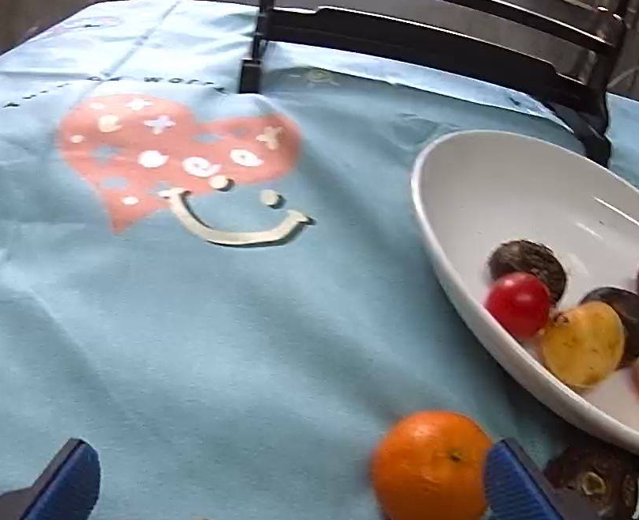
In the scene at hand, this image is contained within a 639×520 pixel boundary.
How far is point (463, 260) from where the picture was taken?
0.25 metres

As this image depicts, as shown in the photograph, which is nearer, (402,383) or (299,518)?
(299,518)

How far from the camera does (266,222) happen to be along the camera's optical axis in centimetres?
25.3

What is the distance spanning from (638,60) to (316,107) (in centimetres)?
106.8

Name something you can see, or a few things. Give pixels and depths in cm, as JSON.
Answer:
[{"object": "plate", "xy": [534, 191], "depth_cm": 32.1}, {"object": "mandarin", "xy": [431, 472], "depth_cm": 13.8}]

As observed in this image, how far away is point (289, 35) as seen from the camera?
42.0 centimetres

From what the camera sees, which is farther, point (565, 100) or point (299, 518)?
point (565, 100)

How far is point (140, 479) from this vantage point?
0.14 metres

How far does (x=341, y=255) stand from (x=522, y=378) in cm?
11.0

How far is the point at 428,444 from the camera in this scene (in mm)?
144

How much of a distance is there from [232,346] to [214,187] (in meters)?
0.11

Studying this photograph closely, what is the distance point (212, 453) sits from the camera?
0.518 ft

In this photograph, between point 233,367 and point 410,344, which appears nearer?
point 233,367

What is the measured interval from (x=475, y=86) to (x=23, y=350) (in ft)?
1.60

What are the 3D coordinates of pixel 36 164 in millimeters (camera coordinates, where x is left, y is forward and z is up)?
(164, 247, 60)

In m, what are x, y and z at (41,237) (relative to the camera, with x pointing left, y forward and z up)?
(0.139, 0.216, 0.014)

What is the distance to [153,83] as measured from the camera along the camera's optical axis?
1.164 ft

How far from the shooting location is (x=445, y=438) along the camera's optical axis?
14.5 cm
